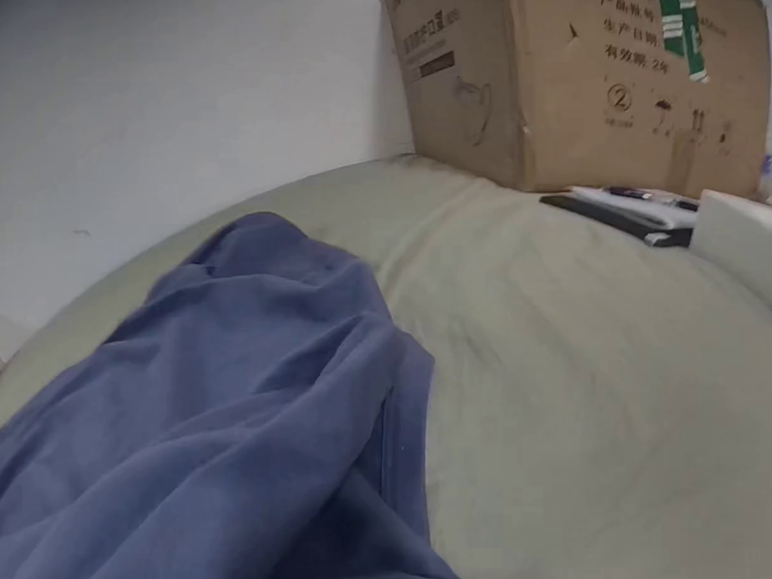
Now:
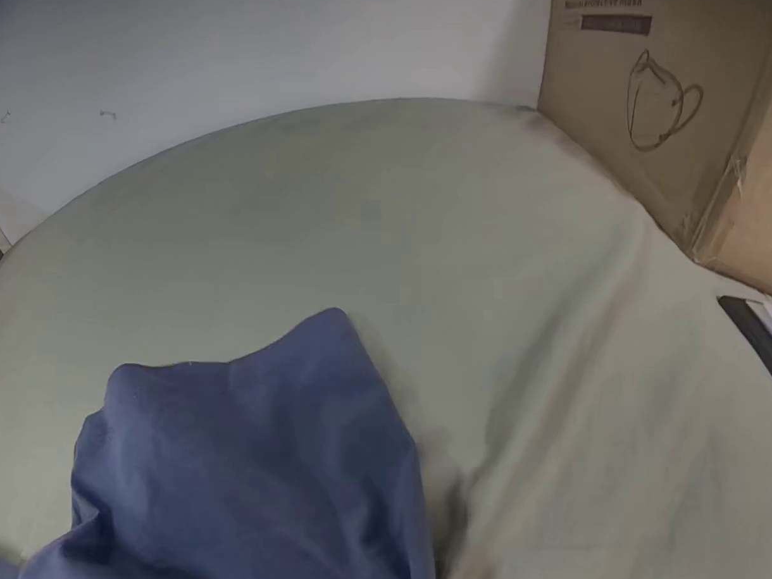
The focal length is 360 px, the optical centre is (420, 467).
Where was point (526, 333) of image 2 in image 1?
[399, 234]
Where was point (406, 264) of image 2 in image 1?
[331, 233]
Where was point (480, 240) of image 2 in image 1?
[371, 216]
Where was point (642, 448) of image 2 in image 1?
[472, 247]
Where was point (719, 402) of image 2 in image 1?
[529, 228]
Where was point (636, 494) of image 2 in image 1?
[471, 257]
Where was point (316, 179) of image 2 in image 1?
hidden
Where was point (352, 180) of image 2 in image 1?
[290, 217]
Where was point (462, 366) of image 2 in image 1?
[366, 249]
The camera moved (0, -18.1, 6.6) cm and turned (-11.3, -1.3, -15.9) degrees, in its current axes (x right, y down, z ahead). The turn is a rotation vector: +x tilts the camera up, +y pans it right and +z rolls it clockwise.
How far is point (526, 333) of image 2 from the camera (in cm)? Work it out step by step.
In image 1: (399, 234)
Lens distortion: too large to triangulate
Estimated depth ~ 15.6 cm
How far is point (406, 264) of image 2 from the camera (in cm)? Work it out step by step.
In image 1: (331, 233)
Lens distortion: too large to triangulate
Estimated depth ~ 17.7 cm
